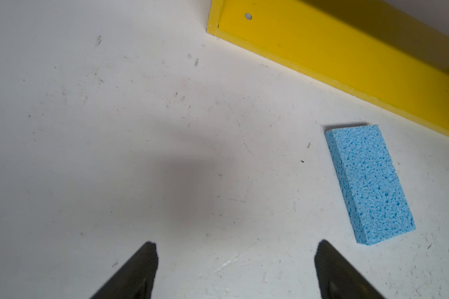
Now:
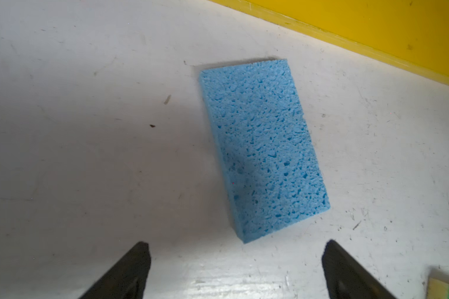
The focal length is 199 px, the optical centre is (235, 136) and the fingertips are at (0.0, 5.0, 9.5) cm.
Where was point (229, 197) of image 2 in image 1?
[350, 213]
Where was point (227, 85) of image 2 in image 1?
[347, 139]
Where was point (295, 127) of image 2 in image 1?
[388, 170]
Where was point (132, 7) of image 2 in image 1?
[286, 86]
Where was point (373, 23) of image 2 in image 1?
[424, 103]
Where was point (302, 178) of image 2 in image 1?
[396, 205]
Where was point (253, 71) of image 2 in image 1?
[360, 131]
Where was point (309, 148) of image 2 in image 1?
[398, 185]
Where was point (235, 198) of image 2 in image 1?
[360, 214]
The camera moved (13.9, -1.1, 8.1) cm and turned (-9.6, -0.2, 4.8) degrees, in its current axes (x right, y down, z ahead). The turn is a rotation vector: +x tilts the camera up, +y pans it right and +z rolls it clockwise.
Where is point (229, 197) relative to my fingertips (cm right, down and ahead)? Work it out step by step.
Match in image 1: (350, 213)
Lens distortion: small
Corrected for the turn = (350, 213) rotated by (9.6, 0.2, -4.8) degrees = (350, 168)
Shift in x = 350 - 229 = 121 px
Pixels from centre = 350 - 235 = 115 px
Depth = (focal length * move right - pixels from centre * move ahead) / shift = (199 * 13.9 - 115 * 8.1) / 121 = (2766.1 - 931.5) / 121 = 1834.6 / 121 = 15.2 cm
Right of the camera ~ -0.5 cm
Down from the camera ~ 4.3 cm
From the fingertips = (right, down, depth) - fingertips = (-0.5, 4.3, 15.2) - (0.0, 5.0, 9.5) = (-0.5, -0.7, 5.7) cm
Between the fingers? no
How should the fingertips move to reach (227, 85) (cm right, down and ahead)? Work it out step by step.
Match in image 1: (347, 139)
Lens distortion: small
Corrected for the turn = (347, 139) rotated by (9.6, 0.2, -4.8) degrees = (348, 96)
Shift in x = 348 - 227 = 121 px
Pixels from centre = 348 - 235 = 113 px
Depth = (focal length * move right - pixels from centre * move ahead) / shift = (199 * 13.9 - 113 * 8.1) / 121 = (2766.1 - 915.3) / 121 = 1850.8 / 121 = 15.3 cm
Right of the camera ~ -0.6 cm
Down from the camera ~ -3.7 cm
From the fingertips = (right, down, depth) - fingertips = (-0.6, -3.7, 15.3) - (0.0, 5.0, 9.5) = (-0.6, -8.7, 5.8) cm
Between the fingers? no
